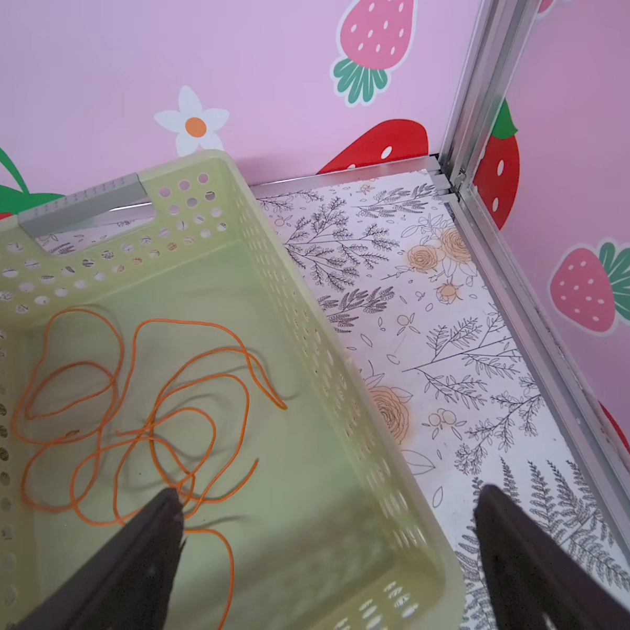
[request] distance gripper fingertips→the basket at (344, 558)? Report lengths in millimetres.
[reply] It's 143 mm.
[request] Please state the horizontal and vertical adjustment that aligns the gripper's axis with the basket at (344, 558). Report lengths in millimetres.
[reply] It's 10 mm right and 129 mm down in the gripper's frame.
